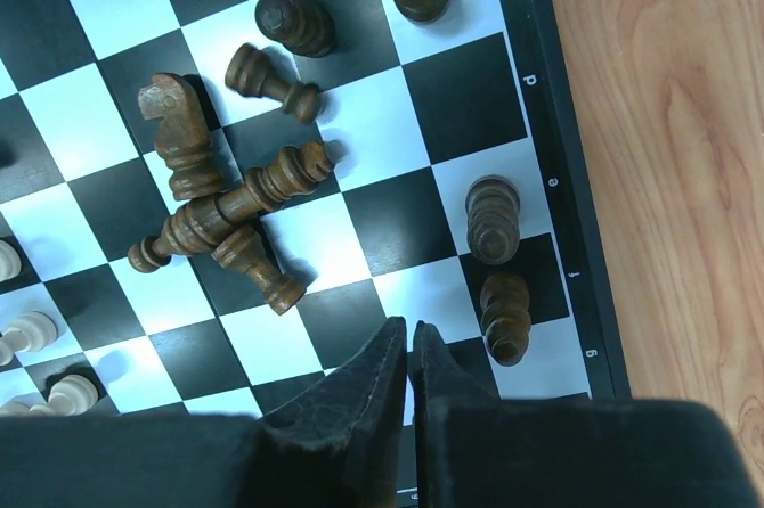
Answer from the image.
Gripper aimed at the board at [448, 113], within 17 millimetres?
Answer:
no
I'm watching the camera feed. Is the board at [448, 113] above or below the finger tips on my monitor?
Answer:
above
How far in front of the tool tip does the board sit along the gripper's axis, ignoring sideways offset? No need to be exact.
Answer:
about 53 millimetres
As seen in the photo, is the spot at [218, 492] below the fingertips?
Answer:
yes
